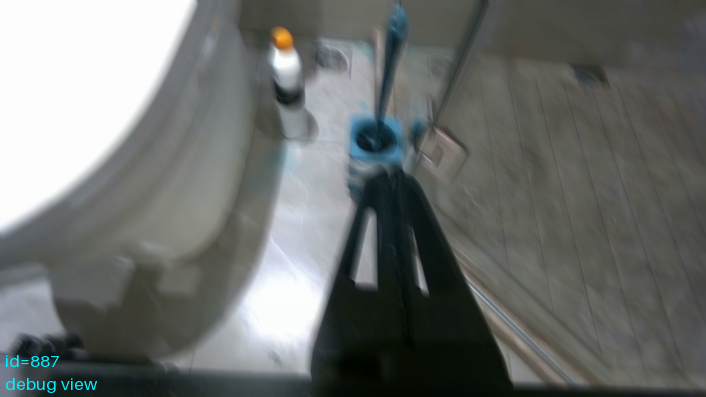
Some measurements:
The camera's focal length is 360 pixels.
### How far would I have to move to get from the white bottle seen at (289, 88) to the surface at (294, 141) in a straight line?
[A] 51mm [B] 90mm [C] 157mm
[C] 157mm

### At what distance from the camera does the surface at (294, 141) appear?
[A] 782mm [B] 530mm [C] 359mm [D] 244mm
[A] 782mm

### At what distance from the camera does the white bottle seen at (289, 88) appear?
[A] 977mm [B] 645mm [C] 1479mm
[B] 645mm

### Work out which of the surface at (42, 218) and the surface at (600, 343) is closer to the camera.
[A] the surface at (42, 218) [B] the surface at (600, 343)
[A] the surface at (42, 218)

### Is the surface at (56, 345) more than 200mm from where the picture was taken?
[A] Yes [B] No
[A] Yes

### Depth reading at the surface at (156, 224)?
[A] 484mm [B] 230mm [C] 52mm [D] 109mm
[A] 484mm

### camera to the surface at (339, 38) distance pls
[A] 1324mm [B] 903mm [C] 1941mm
[B] 903mm

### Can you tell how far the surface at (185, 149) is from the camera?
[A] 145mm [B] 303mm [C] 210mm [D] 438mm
[D] 438mm

